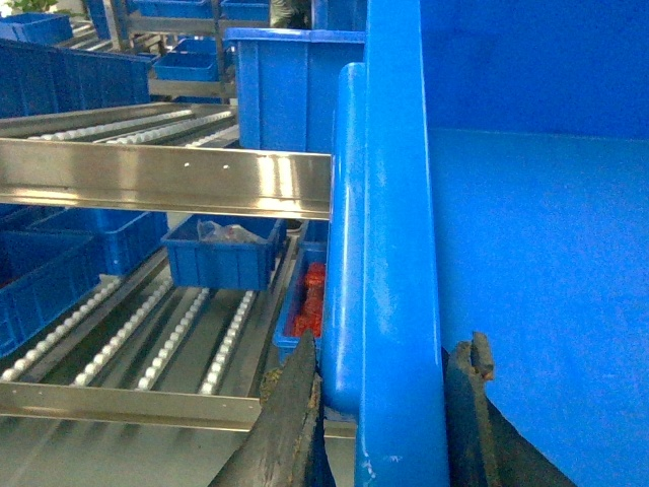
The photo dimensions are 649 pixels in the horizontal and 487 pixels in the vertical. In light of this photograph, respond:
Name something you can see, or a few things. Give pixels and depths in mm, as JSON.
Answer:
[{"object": "small blue bin", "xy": [223, 255], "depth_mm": 1378}, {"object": "shiny metal crossbar", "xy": [161, 181], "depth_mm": 634}]

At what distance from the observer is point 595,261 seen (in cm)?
26.5

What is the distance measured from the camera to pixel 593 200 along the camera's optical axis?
281mm

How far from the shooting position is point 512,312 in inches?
9.79

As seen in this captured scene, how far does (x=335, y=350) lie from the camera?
0.081m

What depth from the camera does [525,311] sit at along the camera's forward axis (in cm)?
25.0

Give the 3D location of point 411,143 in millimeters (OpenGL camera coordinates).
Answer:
(17, 25, -94)

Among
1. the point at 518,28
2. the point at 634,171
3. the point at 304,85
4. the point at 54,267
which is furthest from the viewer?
the point at 54,267

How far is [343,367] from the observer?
0.079 meters

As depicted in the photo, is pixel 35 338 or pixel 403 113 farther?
pixel 35 338

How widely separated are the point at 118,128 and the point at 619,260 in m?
1.189

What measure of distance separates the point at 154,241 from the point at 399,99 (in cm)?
174.0

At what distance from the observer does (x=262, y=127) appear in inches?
25.32

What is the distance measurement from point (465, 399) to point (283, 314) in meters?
0.952

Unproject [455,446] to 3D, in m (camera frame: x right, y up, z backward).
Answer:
(0.021, -0.033, -0.070)

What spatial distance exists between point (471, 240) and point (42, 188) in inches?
27.59

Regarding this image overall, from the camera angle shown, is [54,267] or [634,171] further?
[54,267]

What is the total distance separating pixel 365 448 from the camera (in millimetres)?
69
